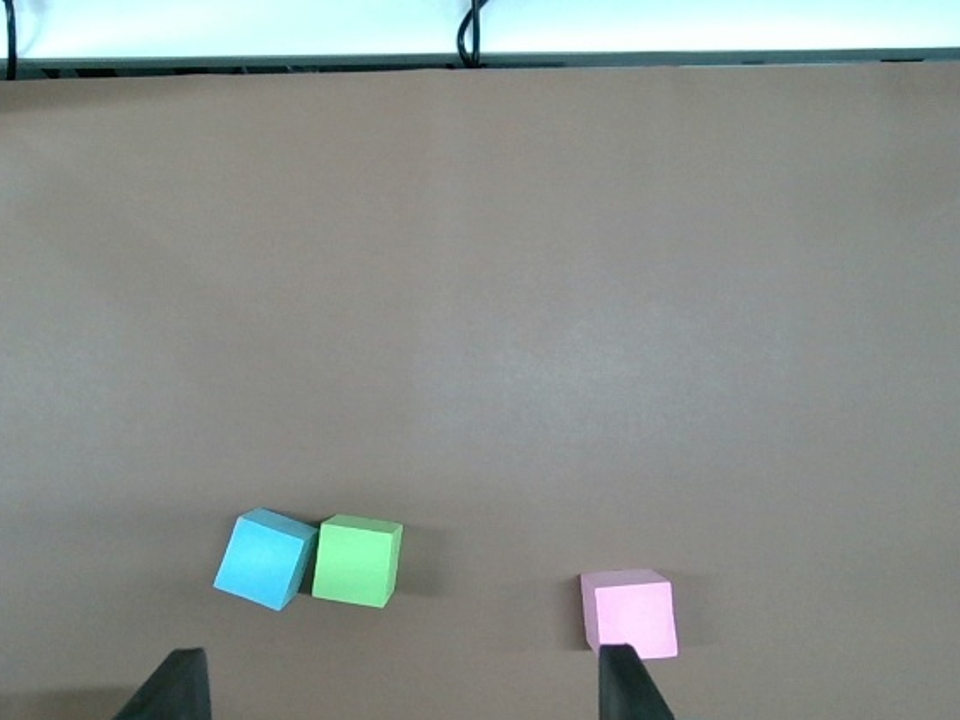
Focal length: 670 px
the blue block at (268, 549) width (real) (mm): 65
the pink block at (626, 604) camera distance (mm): 531
